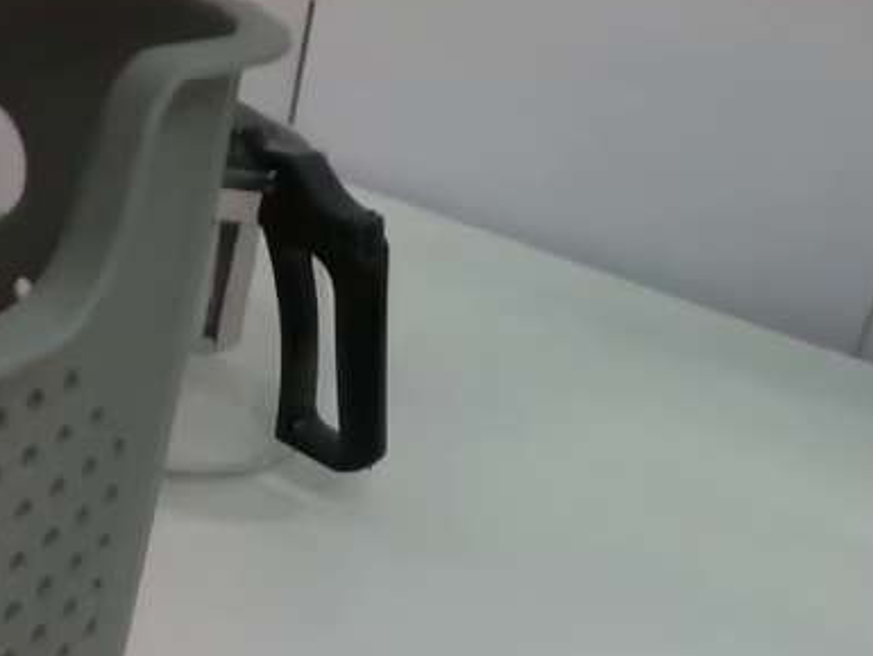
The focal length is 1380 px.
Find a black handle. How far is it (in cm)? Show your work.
Position in the image: (311, 219)
Edge pixels: (305, 142), (349, 471)
Size in pixels = sqrt((349 - 305)**2 + (471 - 142)**2) = 332 px
Real size ~ 11.3 cm
Distance = focal length * real size / size in pixels = 1380 * 11.3 / 332 = 47.0 cm
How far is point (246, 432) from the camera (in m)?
0.532
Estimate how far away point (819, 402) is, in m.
0.748
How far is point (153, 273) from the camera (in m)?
0.241
